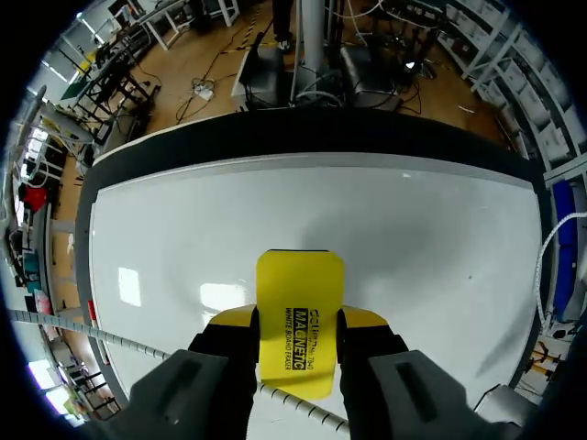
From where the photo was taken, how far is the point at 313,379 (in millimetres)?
84

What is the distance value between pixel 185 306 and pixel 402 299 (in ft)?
0.73

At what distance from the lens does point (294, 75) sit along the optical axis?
0.58m

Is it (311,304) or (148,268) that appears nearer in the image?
(311,304)

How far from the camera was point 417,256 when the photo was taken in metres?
0.16

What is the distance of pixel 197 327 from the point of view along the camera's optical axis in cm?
16.5

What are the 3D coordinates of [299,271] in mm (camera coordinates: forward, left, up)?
(95, 0, -24)

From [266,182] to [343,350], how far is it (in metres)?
0.15

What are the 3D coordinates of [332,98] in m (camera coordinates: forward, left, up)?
(0.703, -0.148, 0.547)

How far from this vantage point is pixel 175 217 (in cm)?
18.3

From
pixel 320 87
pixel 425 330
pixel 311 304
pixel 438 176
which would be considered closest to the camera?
pixel 311 304

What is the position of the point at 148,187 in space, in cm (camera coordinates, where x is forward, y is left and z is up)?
(19.2, 19.5, 4.8)

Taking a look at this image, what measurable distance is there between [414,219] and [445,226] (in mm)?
44

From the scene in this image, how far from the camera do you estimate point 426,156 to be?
0.17 m

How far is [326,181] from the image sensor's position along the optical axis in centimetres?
17.7

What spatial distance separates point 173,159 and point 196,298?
16.7cm

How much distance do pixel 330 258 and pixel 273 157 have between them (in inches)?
5.06

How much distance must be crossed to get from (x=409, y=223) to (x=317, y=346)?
143mm

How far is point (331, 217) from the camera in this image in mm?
173

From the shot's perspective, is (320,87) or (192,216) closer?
(192,216)

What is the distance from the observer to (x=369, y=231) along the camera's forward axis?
0.554 feet

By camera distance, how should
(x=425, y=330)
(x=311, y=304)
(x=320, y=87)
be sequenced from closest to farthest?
1. (x=311, y=304)
2. (x=425, y=330)
3. (x=320, y=87)

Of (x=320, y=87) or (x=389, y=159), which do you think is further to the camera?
(x=320, y=87)
